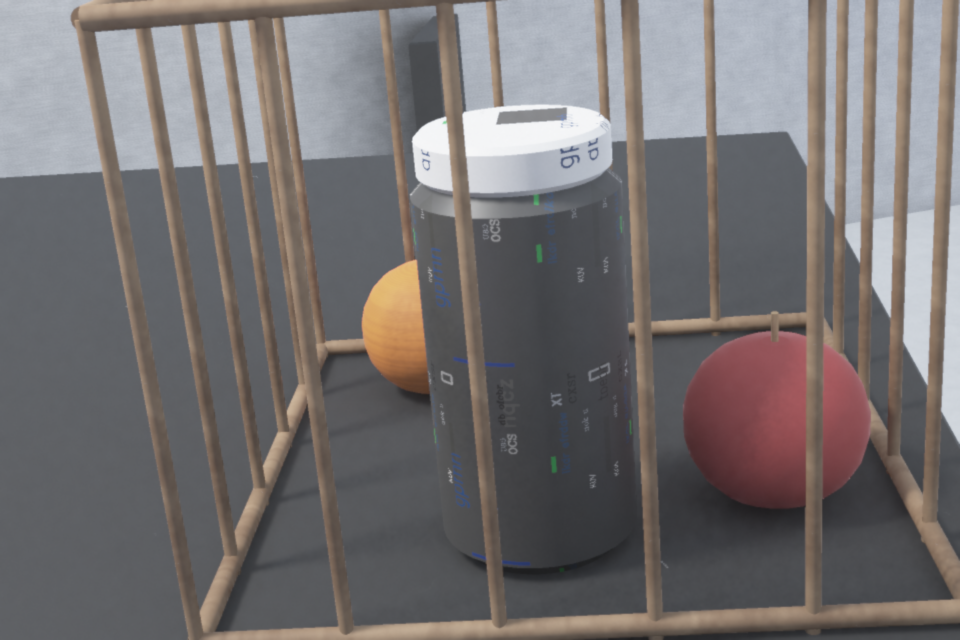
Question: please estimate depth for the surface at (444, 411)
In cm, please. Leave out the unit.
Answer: 43

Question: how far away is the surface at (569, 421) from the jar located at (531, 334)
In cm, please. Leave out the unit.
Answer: 3

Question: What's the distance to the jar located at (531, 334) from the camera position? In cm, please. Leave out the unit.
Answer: 40

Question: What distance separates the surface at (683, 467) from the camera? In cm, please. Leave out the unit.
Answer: 50

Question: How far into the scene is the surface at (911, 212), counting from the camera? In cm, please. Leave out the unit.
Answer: 387

